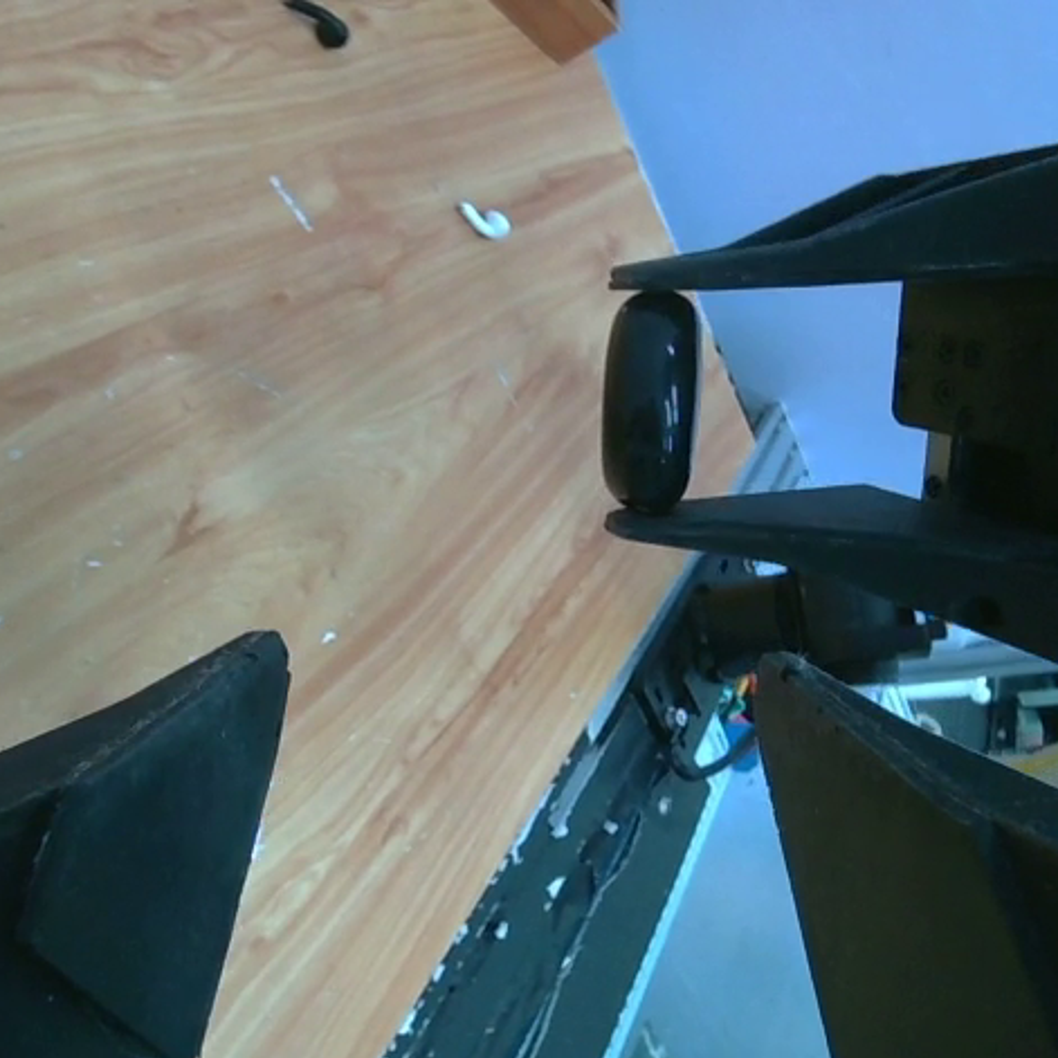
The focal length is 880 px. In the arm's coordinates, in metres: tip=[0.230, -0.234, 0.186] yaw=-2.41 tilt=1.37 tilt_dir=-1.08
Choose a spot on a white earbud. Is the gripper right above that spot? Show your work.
White earbud: pixel (490, 225)
Going straight down, the gripper lands at: (56, 748)
Error right in the image ≈ 0.167 m
Error up in the image ≈ 0.309 m
Image right, in the arm's axes = (cos(yaw), sin(yaw)) = (cos(-2.41), sin(-2.41)) = (-0.744, -0.668)
Image up, in the arm's axes = (-sin(yaw), cos(yaw)) = (0.668, -0.744)
Move = error right * image right + error up * image up = 0.167 * (-0.744, -0.668) + 0.309 * (0.668, -0.744) = (0.082, -0.341) m
Target = tip + move = (0.230, -0.234) + (0.082, -0.341) = (0.312, -0.575) m
Length of the move = sqrt(0.082^2 + (-0.341)^2) = 0.351 m
Lined up (within 0.02 m)? 0.351 >= 0.02, so no
